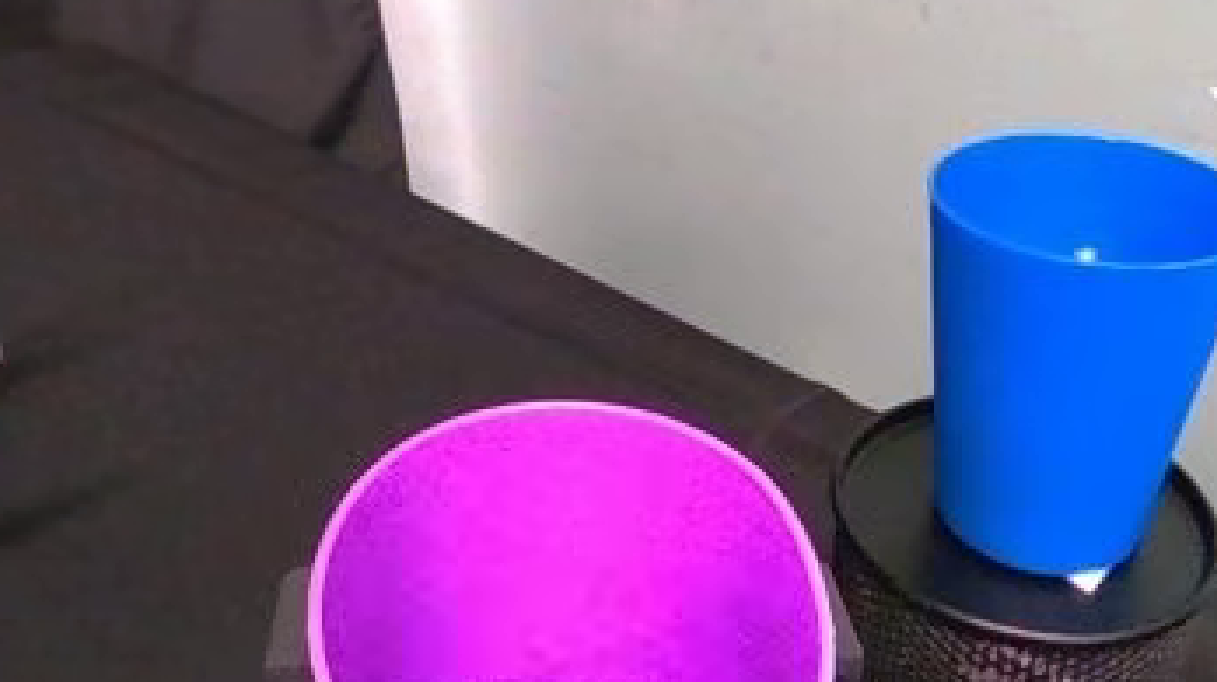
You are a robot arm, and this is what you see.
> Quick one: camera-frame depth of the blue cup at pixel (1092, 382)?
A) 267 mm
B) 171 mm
A)
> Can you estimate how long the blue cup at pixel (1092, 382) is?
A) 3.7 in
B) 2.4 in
A)
